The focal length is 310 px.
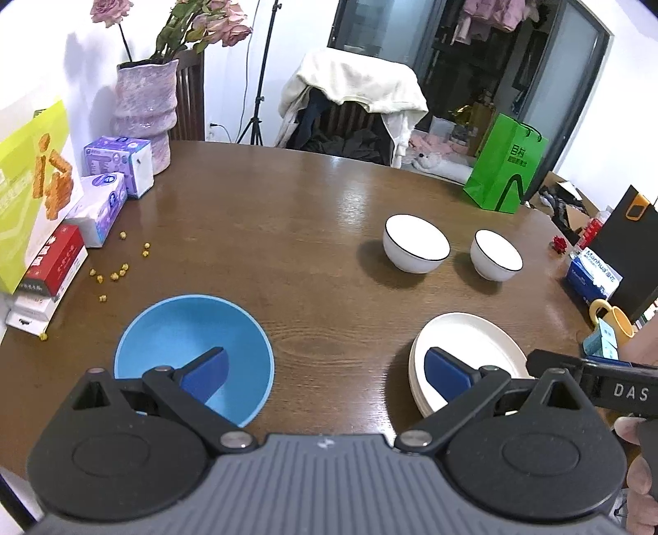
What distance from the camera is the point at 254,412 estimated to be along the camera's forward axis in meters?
0.230

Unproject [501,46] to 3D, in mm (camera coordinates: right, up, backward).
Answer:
(2317, 3039, -2753)

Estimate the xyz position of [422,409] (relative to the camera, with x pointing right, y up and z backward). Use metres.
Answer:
(0.105, -0.149, -0.304)

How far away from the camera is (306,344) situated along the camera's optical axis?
1.216 ft

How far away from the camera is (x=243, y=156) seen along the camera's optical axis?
68.3 centimetres

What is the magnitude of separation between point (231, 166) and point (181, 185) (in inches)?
5.19

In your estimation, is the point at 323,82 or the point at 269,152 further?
the point at 323,82

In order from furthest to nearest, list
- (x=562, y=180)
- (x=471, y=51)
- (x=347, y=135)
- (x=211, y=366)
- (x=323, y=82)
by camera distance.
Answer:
(x=471, y=51) → (x=562, y=180) → (x=347, y=135) → (x=323, y=82) → (x=211, y=366)

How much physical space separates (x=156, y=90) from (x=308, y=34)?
149.3 centimetres

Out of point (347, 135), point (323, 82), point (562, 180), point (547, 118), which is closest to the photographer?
point (323, 82)

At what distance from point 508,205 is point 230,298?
0.839 metres

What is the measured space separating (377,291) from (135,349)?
0.340m

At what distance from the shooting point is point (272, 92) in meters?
1.577

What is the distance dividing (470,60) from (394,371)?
426.8 centimetres

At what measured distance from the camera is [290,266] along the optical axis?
0.458 metres

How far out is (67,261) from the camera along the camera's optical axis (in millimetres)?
313

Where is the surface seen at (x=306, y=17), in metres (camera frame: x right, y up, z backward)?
(-0.122, 1.494, -1.330)

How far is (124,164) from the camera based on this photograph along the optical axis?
1.410ft

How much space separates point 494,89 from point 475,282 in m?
4.273

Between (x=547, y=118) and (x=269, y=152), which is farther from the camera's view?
(x=547, y=118)

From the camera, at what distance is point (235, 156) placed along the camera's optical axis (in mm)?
677

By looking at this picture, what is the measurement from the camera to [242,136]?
1.713 m

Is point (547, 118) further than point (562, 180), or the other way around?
point (562, 180)
